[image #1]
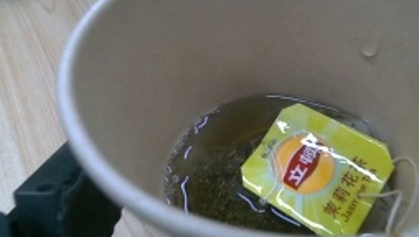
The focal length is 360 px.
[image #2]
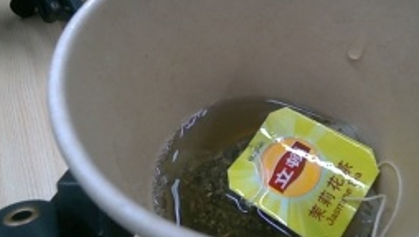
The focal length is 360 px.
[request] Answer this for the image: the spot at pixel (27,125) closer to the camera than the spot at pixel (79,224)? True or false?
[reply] false
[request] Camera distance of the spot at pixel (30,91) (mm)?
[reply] 309 millimetres
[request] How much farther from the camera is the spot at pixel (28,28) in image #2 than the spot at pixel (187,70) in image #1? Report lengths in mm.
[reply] 289 millimetres
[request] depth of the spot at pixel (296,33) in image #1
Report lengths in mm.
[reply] 81 millimetres
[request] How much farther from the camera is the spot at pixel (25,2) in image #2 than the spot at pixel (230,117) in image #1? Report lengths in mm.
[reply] 275 millimetres
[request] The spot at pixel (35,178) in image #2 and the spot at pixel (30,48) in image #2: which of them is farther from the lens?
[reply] the spot at pixel (30,48) in image #2
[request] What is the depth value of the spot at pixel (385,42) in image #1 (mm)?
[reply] 70 millimetres
